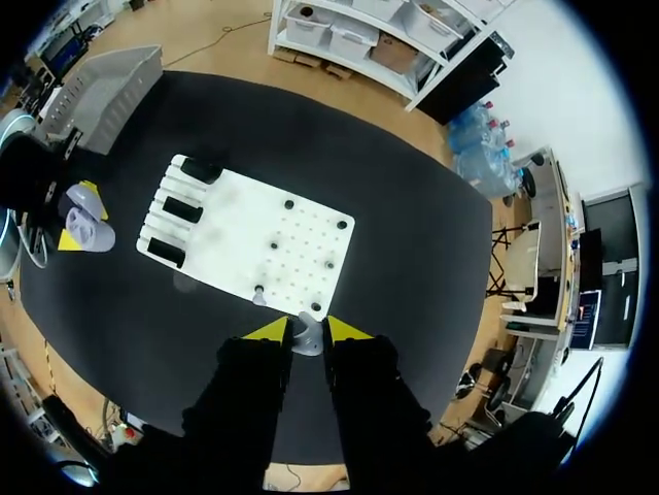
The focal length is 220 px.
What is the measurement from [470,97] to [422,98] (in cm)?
38.8

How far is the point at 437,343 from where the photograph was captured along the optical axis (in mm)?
341

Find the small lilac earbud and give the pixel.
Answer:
[307, 339]

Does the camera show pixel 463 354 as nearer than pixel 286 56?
Yes

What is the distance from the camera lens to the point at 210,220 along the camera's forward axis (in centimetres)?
27.2

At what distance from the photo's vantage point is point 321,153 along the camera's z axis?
0.327 meters

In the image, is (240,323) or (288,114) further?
(288,114)

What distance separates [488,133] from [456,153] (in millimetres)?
345

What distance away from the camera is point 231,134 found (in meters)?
0.296

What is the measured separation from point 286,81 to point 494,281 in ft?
6.849

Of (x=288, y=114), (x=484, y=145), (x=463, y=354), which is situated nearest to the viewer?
(x=288, y=114)

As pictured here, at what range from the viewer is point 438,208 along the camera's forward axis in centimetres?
37.0

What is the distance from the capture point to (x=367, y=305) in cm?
31.5

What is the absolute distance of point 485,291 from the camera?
15.41 inches

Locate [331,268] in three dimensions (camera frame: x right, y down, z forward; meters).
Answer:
(0.020, 0.039, 0.303)

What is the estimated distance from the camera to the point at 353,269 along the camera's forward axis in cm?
31.6

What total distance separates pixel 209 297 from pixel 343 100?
4.775ft

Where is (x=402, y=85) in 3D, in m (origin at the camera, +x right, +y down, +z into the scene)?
(0.625, -1.135, 1.200)
